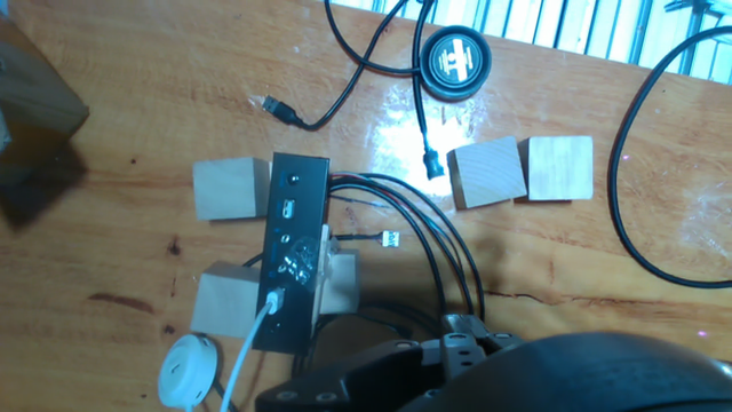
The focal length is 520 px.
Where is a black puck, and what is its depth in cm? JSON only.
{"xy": [455, 50], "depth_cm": 43.4}
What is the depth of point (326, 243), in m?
0.386
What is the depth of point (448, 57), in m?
0.434
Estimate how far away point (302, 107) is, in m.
0.461
